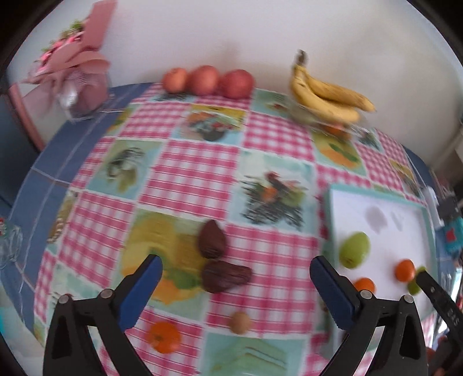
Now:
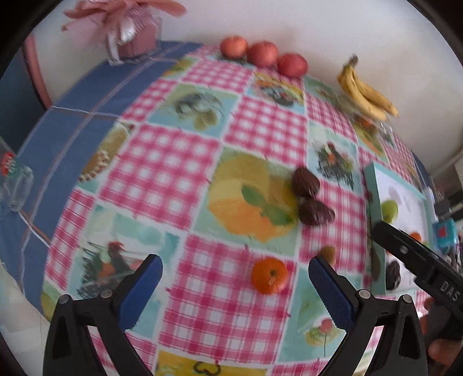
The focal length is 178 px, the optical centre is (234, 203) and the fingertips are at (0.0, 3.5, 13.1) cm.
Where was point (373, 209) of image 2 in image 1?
[329, 251]
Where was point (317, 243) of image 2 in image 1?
[231, 306]
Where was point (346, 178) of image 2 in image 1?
[289, 215]
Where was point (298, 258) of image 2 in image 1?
[205, 322]
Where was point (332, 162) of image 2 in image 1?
[269, 200]
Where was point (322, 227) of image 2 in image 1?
[239, 287]
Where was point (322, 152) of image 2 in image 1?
[256, 189]
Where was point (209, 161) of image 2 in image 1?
[124, 226]
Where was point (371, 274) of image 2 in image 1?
[325, 332]
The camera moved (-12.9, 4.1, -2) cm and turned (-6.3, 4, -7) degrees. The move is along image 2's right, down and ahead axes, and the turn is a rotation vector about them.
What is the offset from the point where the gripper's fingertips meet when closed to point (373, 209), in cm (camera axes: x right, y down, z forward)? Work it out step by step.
Same point in image 1: (329, 251)
Lens distortion: too large to triangulate
Estimated depth ≈ 22.5 cm
Right of the camera ≈ 22.6 cm
Down from the camera ≈ 1.0 cm
Offset = (right, down, depth) − fingertips = (22.6, 1.0, 22.5) − (0.0, 3.5, 13.1) = (22.6, -2.5, 9.4) cm
Between the fingers? no
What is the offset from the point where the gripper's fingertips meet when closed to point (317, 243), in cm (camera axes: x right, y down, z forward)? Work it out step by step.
Same point in image 1: (231, 306)
Lens distortion: too large to triangulate
Estimated depth ≈ 19.9 cm
Right of the camera ≈ 10.3 cm
Down from the camera ≈ 4.9 cm
Offset = (right, down, depth) − fingertips = (10.3, 4.9, 19.9) − (0.0, 3.5, 13.1) = (10.3, 1.4, 6.8) cm
Between the fingers? no
